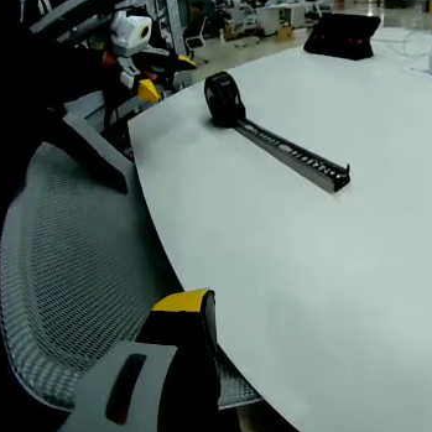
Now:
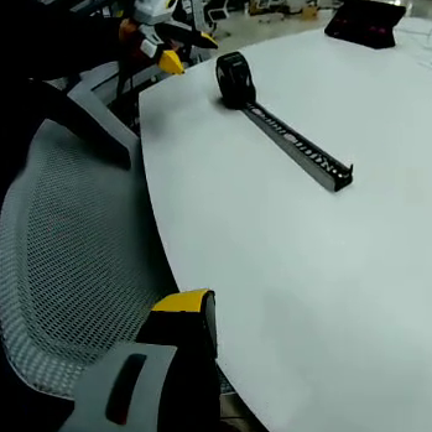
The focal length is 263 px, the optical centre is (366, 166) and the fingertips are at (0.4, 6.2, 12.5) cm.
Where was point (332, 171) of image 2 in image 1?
[330, 173]
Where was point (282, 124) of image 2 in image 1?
[276, 136]
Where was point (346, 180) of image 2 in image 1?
[344, 180]
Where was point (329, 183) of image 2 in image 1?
[328, 185]
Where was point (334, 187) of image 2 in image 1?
[333, 188]
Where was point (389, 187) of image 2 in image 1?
[385, 184]
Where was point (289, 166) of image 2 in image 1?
[285, 174]
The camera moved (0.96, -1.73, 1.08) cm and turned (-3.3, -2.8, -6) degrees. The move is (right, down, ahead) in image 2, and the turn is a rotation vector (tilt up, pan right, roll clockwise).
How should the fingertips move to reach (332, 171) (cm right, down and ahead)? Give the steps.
Match in image 1: (330, 173)
Lens distortion: small
Without the rotation = (330, 173) rotated by (3.3, 2.8, 6) degrees = (343, 155)
Parallax in y = 155 - 171 = -16 px
Pixels from centre = 155 - 166 = -11 px
Depth = (focal length * move down - pixels from centre * move ahead) / parallax = (263 * (-1.73) - (-11) * 1.08) / (-16) = (-454.99 - (-11.88)) / (-16) = -443.11 / (-16) = 27.7 cm
Right of the camera = (x - centre x) * depth / focal length = (332 - 366) * 27.7 / 263 = -3.6 cm
Down from the camera = (y - centre y) * depth / focal length = (171 - 166) * 27.7 / 263 = 0.5 cm
From the fingertips = (right, down, depth) - fingertips = (-3.6, 0.5, 27.7) - (0.4, 6.2, 12.5) = (-4.0, -5.7, 15.2) cm
If I closed now, would that point be between the fingertips? no
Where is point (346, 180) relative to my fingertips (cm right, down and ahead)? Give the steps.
Match in image 1: (344, 180)
Lens distortion: small
Without the rotation = (344, 180) rotated by (3.3, 2.8, 6) degrees = (356, 163)
Parallax in y = 163 - 180 = -17 px
Pixels from centre = 163 - 166 = -3 px
Depth = (focal length * move down - pixels from centre * move ahead) / parallax = (263 * (-1.73) - (-3) * 1.08) / (-17) = (-454.99 - (-3.24)) / (-17) = -451.75 / (-17) = 26.6 cm
Right of the camera = (x - centre x) * depth / focal length = (346 - 366) * 26.6 / 263 = -2.0 cm
Down from the camera = (y - centre y) * depth / focal length = (180 - 166) * 26.6 / 263 = 1.4 cm
From the fingertips = (right, down, depth) - fingertips = (-2.0, 1.4, 26.6) - (0.4, 6.2, 12.5) = (-2.4, -4.8, 14.1) cm
If I closed now, would that point be between the fingertips? no
